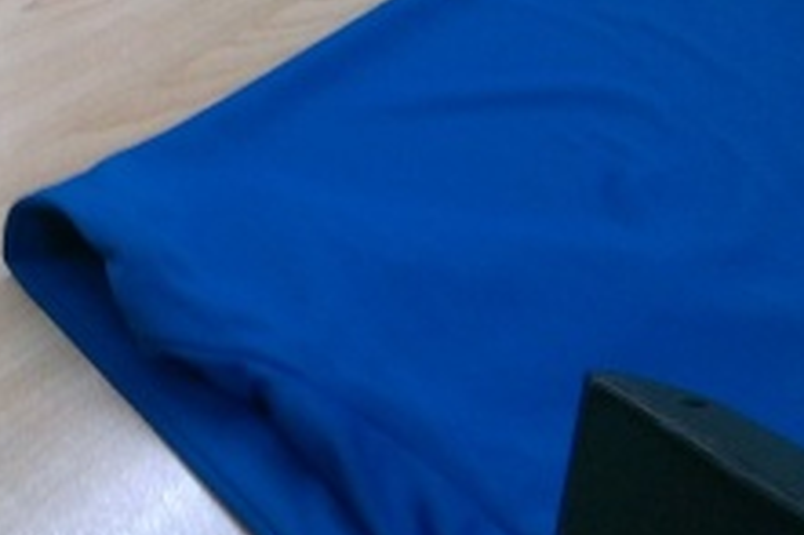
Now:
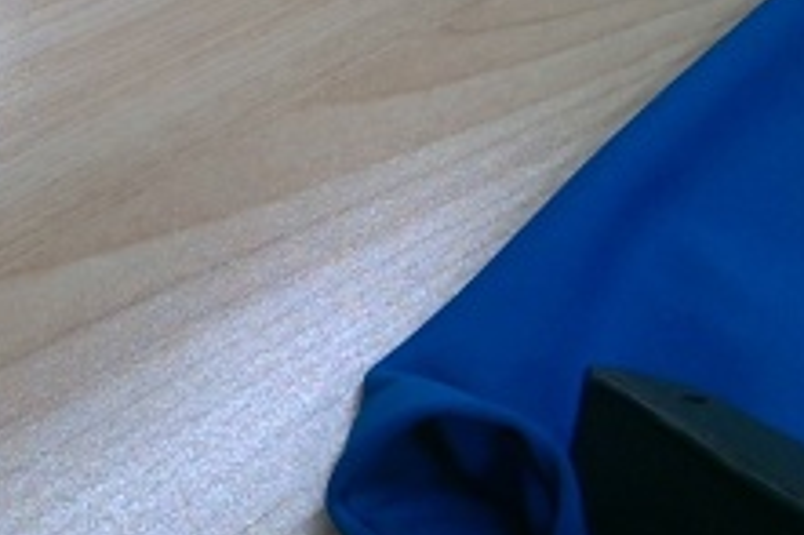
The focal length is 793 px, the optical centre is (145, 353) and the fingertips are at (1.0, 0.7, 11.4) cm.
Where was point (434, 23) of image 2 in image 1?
[151, 80]
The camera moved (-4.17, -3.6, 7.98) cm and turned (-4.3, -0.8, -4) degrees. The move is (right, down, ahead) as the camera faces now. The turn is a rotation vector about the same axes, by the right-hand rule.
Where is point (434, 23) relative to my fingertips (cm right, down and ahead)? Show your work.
In image 1: (151, 80)
Lens distortion: small
Corrected for the turn = (151, 80) rotated by (4.3, 0.8, 4) degrees = (184, 13)
Disparity in x = 184 - 434 = -250 px
Pixels from centre = 184 - 145 = 39 px
Depth = (focal length * move right - pixels from centre * move ahead) / disparity = (793 * (-4.17) - 39 * 7.98) / (-250) = (-3306.81 - 311.22) / (-250) = -3618.03 / (-250) = 14.5 cm
Right of the camera = (x - centre x) * depth / focal length = (434 - 145) * 14.5 / 793 = 5.3 cm
Down from the camera = (y - centre y) * depth / focal length = (23 - 353) * 14.5 / 793 = -6.0 cm
From the fingertips = (right, down, depth) - fingertips = (5.3, -6.0, 14.5) - (1.0, 0.7, 11.4) = (4.3, -6.7, 3.1) cm
Is that point where the fingertips would close? no
